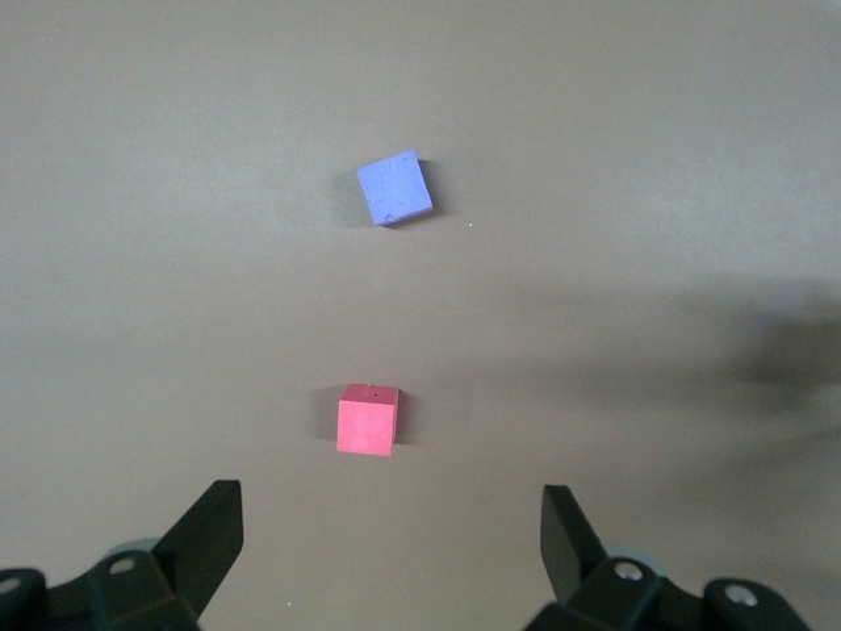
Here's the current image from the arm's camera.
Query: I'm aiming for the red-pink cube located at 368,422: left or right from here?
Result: left
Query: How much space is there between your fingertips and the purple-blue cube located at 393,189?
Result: 393 mm
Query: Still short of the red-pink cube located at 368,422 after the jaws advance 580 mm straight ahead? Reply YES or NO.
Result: NO
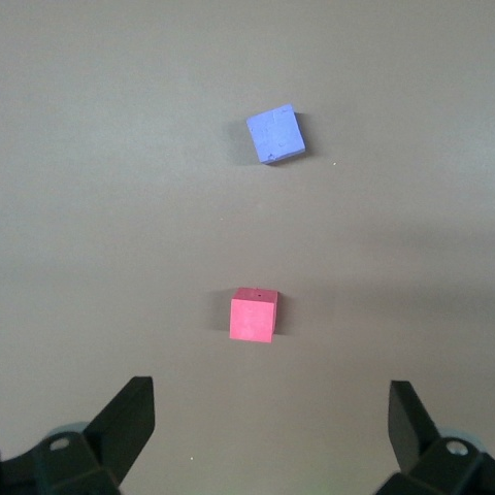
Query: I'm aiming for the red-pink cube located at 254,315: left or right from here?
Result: left
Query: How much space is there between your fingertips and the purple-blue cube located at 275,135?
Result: 406 mm
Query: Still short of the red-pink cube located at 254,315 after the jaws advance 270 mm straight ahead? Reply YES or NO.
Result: YES
